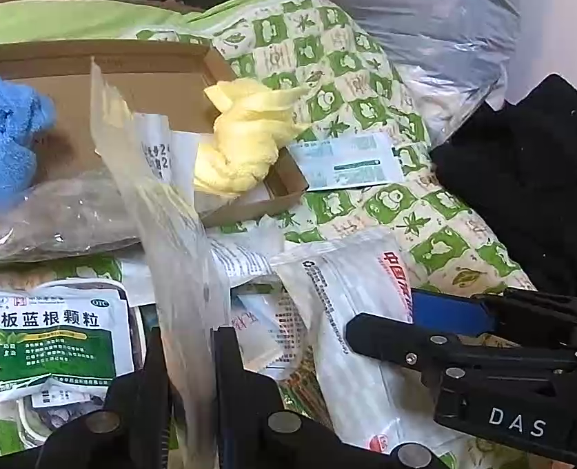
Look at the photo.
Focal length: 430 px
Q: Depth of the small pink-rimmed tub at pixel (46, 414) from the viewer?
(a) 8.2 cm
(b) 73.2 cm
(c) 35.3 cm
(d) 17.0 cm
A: d
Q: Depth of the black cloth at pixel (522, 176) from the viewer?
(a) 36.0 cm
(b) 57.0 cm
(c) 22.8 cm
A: a
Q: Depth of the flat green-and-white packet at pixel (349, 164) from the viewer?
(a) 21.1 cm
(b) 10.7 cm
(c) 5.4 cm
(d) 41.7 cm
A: d
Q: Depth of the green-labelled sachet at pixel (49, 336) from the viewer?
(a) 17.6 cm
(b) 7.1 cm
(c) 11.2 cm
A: a
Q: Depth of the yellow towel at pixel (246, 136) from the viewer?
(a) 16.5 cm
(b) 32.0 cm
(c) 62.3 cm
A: b
